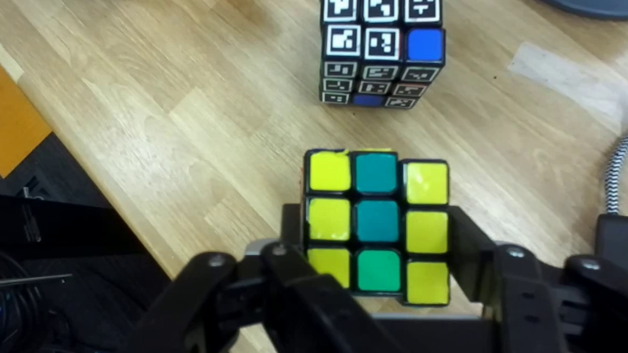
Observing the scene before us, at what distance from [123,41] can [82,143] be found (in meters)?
0.07

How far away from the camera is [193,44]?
0.25m

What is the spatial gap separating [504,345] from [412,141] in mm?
158

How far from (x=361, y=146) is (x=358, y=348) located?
16.5 centimetres

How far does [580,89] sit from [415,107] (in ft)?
0.29

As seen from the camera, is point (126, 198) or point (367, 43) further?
point (126, 198)

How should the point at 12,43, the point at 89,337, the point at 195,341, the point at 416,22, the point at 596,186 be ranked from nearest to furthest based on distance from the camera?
the point at 195,341 < the point at 416,22 < the point at 596,186 < the point at 12,43 < the point at 89,337

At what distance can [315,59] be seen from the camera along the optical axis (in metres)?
0.24

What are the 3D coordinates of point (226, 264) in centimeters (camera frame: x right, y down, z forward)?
(-2.5, 2.5, 11.2)

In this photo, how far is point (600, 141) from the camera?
0.22m

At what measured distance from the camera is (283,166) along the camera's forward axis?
0.24 metres

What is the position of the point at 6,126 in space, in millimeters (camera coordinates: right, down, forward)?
(-833, -137, 1054)

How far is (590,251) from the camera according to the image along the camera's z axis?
0.690ft

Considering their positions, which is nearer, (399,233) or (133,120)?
(399,233)

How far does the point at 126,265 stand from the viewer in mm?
927

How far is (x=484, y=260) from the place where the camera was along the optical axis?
131mm

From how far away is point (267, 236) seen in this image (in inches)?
9.10
